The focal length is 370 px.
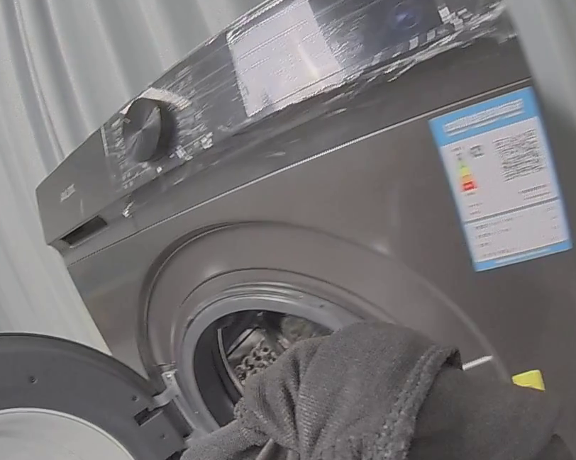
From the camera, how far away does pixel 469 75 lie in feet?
0.673

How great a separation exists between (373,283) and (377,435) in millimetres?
225

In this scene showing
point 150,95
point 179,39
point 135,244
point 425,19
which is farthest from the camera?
point 179,39

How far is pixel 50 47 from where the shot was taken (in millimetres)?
1112

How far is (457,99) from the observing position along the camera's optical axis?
214mm

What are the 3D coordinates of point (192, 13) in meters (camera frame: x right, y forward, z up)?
(-0.262, 0.895, 0.578)

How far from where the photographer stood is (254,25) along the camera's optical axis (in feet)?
0.865

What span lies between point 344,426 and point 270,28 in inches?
10.53

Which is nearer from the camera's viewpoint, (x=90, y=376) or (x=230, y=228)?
(x=230, y=228)

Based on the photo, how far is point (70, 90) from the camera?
3.693 feet

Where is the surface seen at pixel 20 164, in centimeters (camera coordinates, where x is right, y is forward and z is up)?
(-113.2, 136.5, 27.8)

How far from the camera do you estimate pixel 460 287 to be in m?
0.252

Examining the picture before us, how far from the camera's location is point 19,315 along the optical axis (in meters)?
1.800

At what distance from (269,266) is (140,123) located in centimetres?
17.8

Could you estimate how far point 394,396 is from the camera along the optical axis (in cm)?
7.6

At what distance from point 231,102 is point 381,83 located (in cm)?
11.9

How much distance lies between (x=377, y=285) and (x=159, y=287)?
10.33 inches

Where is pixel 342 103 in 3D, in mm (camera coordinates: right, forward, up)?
(37, 245, 88)

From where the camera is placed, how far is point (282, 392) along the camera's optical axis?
3.43 inches

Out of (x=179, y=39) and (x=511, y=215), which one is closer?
(x=511, y=215)

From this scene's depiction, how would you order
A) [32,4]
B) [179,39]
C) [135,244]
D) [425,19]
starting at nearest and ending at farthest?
[425,19]
[135,244]
[179,39]
[32,4]

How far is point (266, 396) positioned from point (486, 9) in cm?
23.1

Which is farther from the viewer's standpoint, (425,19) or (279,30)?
(279,30)
